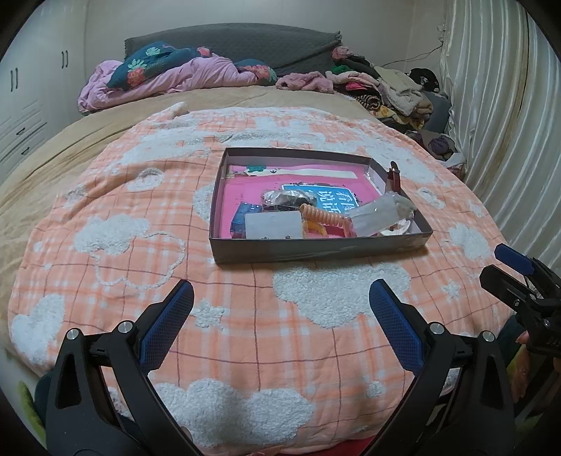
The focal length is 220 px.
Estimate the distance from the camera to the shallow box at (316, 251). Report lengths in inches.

9.4

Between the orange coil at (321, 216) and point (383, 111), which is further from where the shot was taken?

point (383, 111)

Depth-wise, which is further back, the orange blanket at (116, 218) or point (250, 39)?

point (250, 39)

